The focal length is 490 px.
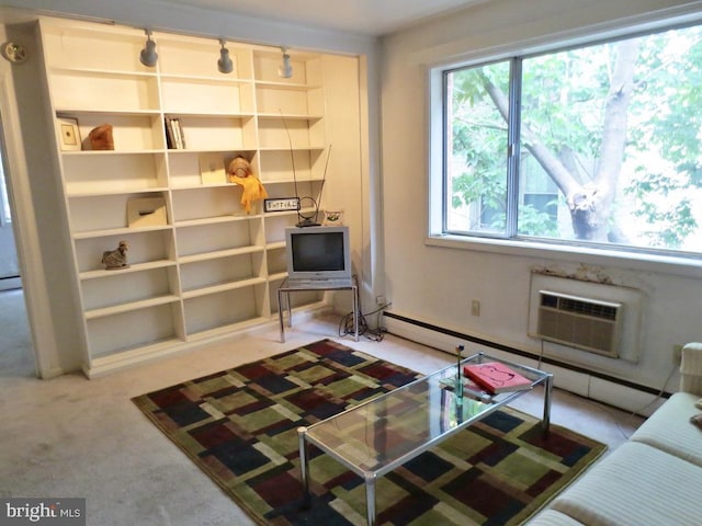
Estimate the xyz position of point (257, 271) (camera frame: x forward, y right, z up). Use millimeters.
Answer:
(4262, -817, -72)

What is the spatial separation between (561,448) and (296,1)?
2792 mm

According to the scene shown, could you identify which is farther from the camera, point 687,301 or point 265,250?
point 265,250

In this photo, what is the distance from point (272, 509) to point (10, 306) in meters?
4.45

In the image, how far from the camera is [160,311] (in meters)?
3.83

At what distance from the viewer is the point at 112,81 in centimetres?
338

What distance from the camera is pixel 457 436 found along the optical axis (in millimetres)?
2488

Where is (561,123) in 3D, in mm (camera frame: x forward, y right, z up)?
(2971, 1275, 849)

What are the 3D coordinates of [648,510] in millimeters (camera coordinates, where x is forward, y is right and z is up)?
(1418, 863, -717)

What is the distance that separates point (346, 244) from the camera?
3.80 metres

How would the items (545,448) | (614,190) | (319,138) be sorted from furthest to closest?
(319,138) > (614,190) > (545,448)

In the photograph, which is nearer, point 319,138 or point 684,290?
point 684,290

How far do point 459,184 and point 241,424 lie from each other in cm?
222

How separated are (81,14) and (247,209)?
1.69 meters

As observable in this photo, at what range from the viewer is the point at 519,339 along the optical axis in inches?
126

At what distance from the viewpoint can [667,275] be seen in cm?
250

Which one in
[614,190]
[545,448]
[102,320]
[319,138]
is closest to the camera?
[545,448]

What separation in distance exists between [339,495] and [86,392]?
6.40 feet

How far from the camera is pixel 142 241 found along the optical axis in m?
3.68

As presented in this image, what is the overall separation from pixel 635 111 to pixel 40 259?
12.2ft

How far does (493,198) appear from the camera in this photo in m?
3.38

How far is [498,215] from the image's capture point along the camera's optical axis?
3371 mm

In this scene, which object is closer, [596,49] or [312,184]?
[596,49]
